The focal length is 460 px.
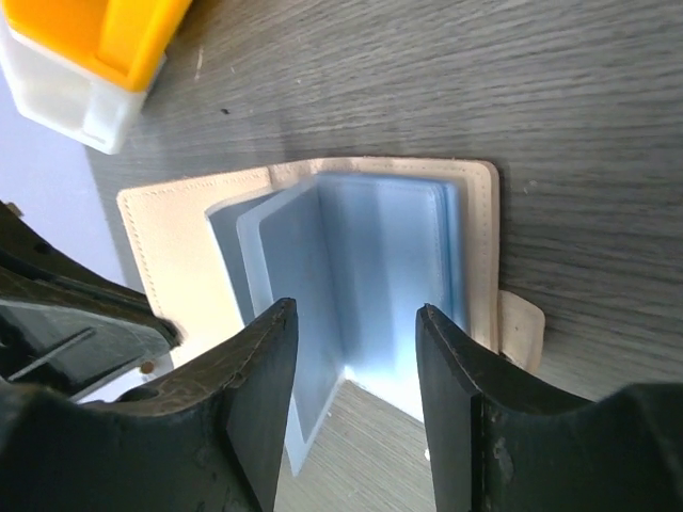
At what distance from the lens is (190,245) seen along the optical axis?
18.0cm

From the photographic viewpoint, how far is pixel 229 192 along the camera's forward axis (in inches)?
6.89

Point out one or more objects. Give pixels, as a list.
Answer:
- clear pocket leaves (380, 245)

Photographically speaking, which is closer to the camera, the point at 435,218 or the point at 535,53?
the point at 535,53

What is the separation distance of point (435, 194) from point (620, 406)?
0.356 ft

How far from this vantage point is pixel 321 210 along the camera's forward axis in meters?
0.18

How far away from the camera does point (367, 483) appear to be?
0.26m

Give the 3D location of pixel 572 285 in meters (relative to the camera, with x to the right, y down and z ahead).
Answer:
(0.064, 0.008, 0.123)

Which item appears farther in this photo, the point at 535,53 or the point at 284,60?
the point at 284,60

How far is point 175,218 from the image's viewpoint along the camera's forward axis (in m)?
0.18

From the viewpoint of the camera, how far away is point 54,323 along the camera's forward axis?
207 mm

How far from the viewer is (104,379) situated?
210 mm

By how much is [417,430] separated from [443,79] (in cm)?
14.5

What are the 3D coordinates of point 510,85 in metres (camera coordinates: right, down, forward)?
(0.045, -0.046, 0.121)

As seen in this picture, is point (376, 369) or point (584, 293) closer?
point (584, 293)

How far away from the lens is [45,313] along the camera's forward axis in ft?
0.67

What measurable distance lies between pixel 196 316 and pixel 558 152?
14.7 centimetres

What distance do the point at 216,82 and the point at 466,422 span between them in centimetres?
23.9
